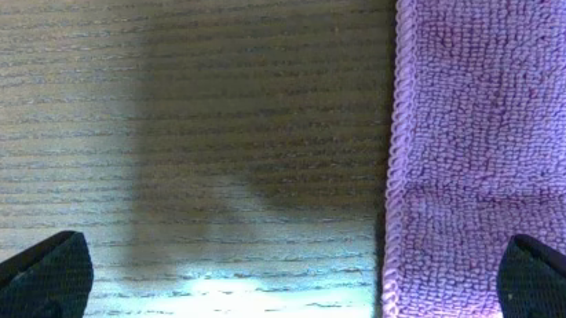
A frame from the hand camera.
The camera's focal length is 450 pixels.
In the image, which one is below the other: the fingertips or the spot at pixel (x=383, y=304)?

the spot at pixel (x=383, y=304)

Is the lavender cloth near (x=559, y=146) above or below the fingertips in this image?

above

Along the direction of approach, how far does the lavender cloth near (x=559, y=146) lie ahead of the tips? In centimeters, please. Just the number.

2.7

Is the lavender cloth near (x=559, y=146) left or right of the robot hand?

right

